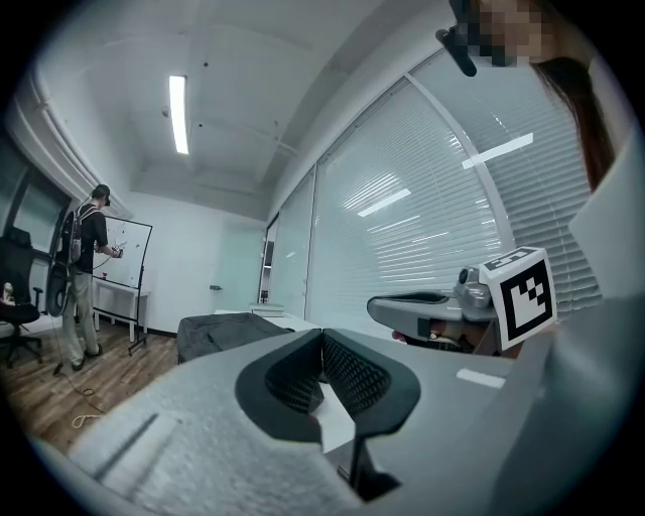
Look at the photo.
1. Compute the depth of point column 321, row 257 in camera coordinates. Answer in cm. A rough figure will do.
approximately 104 cm
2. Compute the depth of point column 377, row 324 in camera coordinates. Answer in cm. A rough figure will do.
approximately 59 cm
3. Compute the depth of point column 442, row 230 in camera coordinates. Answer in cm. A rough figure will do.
approximately 42 cm
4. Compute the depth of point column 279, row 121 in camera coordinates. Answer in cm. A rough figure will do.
approximately 184 cm
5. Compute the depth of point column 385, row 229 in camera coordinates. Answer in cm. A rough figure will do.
approximately 64 cm
